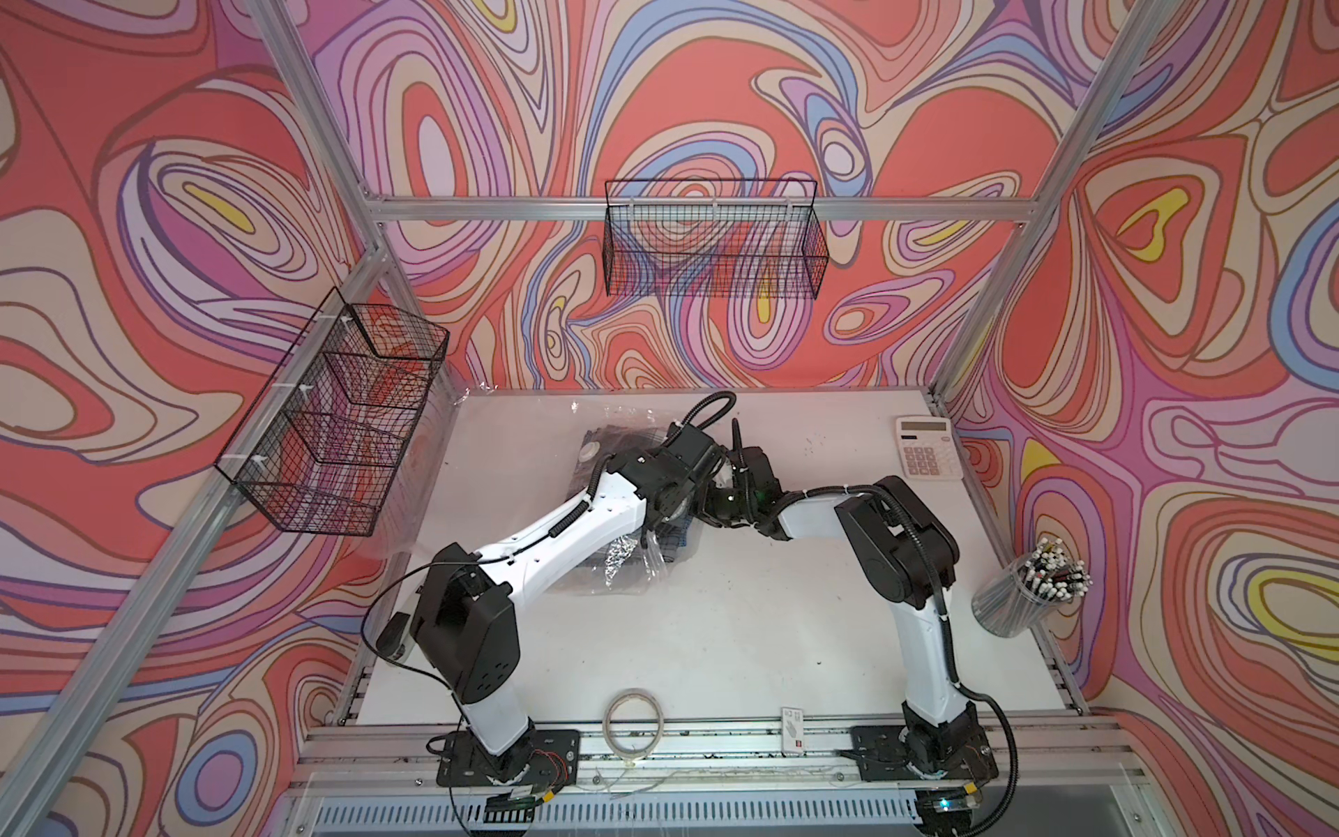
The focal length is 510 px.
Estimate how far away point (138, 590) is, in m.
0.525
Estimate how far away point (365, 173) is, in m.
0.869
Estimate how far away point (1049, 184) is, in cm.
87.4
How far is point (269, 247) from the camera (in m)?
0.713
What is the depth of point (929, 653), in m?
0.603
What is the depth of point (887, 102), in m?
0.814
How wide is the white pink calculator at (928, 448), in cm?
12.5
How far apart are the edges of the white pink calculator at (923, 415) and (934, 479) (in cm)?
15.1
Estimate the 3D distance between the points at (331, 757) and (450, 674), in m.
0.508
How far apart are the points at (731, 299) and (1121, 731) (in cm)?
97.6
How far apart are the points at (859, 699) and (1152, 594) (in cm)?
43.2
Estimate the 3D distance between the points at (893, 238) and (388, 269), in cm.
96.0
